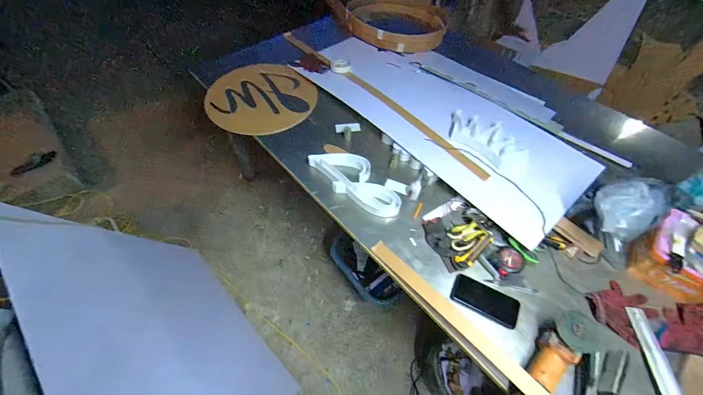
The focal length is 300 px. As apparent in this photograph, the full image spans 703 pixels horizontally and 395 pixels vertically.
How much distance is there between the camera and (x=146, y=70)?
1408 mm

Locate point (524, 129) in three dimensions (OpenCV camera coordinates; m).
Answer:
(0.599, -0.234, 1.028)

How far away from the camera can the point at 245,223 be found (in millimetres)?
1711

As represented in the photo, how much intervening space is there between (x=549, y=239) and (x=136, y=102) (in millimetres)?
1870

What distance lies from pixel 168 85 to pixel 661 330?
6.828 ft

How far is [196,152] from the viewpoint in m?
1.695

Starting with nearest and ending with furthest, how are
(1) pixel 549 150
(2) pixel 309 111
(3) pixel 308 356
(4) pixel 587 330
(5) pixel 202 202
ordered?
1. (4) pixel 587 330
2. (1) pixel 549 150
3. (2) pixel 309 111
4. (3) pixel 308 356
5. (5) pixel 202 202

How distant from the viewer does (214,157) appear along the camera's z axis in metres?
1.718

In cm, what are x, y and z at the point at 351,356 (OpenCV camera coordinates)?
(0.1, 73.2, 136.5)

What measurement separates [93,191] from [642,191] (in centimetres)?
231.0

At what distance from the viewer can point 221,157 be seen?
1.727 metres

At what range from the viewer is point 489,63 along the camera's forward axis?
6.538ft

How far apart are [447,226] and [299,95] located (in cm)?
80.0

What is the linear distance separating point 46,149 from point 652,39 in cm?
320.3

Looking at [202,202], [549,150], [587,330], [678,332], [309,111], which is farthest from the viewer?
[202,202]

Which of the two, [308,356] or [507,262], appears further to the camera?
[308,356]

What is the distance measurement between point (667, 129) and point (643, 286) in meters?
1.270

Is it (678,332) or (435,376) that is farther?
(435,376)

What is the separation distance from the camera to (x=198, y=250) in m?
1.647

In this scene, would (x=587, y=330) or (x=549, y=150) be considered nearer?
(x=587, y=330)

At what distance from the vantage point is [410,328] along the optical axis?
1362 millimetres

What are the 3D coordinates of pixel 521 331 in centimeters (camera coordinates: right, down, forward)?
(42.6, 33.8, 74.6)

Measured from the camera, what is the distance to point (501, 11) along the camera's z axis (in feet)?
6.005
